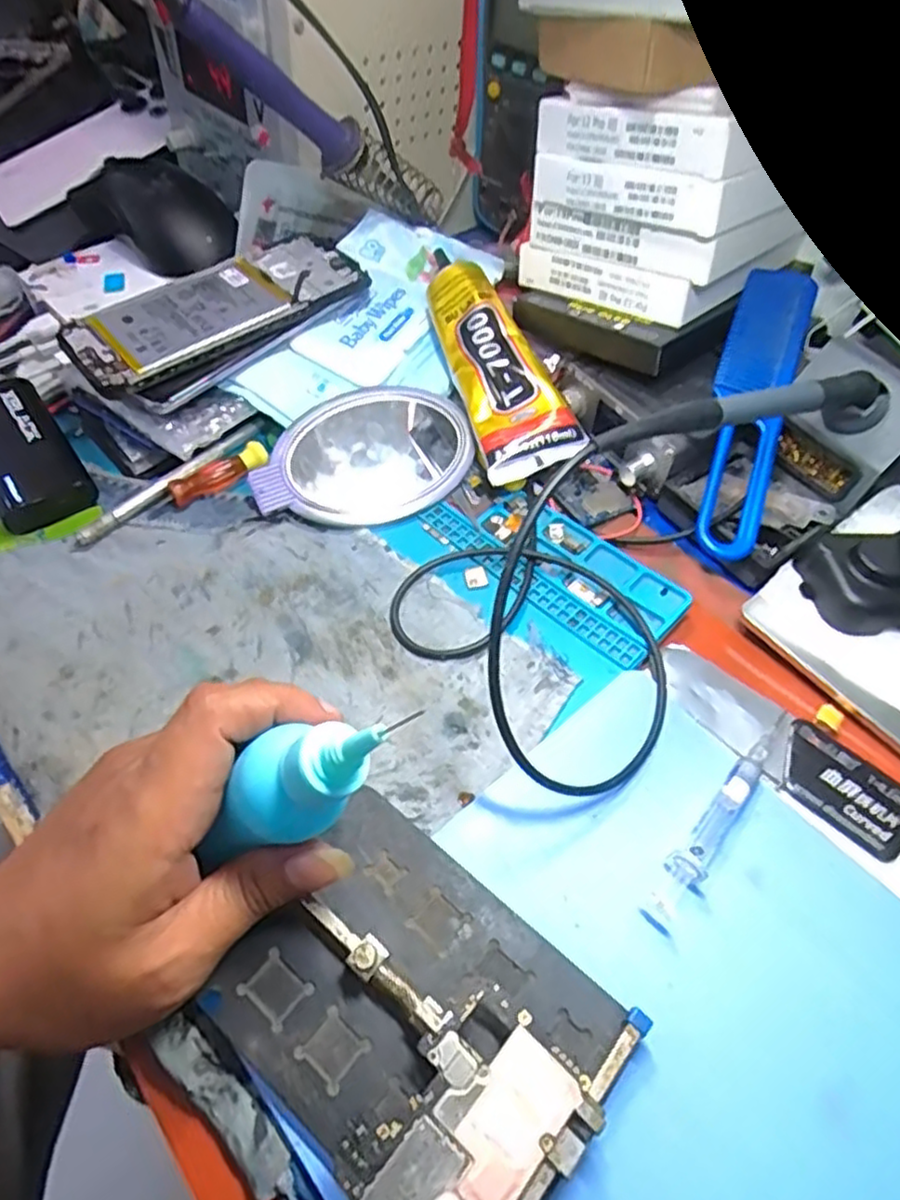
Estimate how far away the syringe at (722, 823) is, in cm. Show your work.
Opposite edges: (782, 713), (664, 936)
True size across the view: about 9.8 cm
Size in pixels = sqrt((782 - 664)^2 + (936 - 713)^2) = 252 px
Focal length: about 700 px
Depth = focal length * true size / size in pixels = 700 * 9.8 / 252 = 27.2 cm
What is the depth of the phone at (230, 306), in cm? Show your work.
Opposite edges: (78, 369), (356, 263)
True size across the view: about 16.8 cm
Size in pixels = sqrt((356 - 78)^2 + (369 - 263)^2) = 298 px
Depth = focal length * true size / size in pixels = 700 * 16.8 / 298 = 39.5 cm
